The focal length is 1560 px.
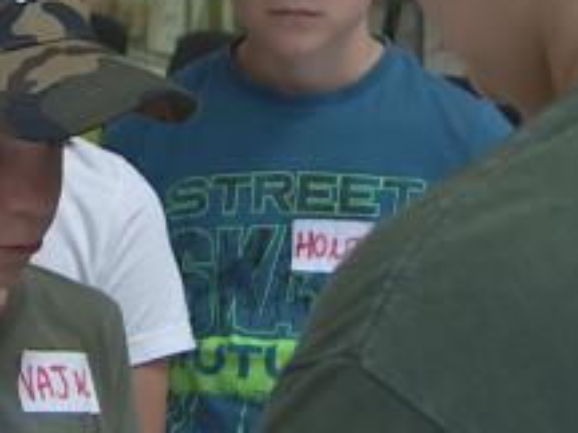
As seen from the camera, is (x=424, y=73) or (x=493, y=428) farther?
(x=424, y=73)

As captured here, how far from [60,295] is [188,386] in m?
0.56

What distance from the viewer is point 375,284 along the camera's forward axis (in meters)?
0.72

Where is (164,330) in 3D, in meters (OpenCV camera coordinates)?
(-0.15, 0.14, 1.86)

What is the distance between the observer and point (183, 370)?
7.04ft

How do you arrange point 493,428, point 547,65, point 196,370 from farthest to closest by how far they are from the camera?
point 196,370 → point 547,65 → point 493,428

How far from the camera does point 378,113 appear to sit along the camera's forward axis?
2.24m

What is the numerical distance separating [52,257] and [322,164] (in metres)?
0.50

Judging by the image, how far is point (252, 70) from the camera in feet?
7.45

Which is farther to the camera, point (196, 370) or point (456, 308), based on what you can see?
point (196, 370)

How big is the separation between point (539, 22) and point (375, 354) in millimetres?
250

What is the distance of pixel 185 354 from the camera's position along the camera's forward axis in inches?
82.4

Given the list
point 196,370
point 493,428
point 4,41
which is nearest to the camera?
point 493,428

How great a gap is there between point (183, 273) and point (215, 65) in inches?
13.2

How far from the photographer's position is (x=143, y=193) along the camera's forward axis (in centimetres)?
192

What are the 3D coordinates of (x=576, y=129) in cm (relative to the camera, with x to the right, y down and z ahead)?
(13, -4, 74)

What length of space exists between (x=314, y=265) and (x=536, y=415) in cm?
147

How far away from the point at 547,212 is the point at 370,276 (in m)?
0.08

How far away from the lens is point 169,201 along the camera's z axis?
7.25ft

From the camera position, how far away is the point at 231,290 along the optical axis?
7.08ft

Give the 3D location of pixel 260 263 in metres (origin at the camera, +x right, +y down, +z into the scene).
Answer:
(-0.04, 0.06, 2.16)

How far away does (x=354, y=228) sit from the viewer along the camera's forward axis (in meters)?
2.17

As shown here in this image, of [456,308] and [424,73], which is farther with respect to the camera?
[424,73]
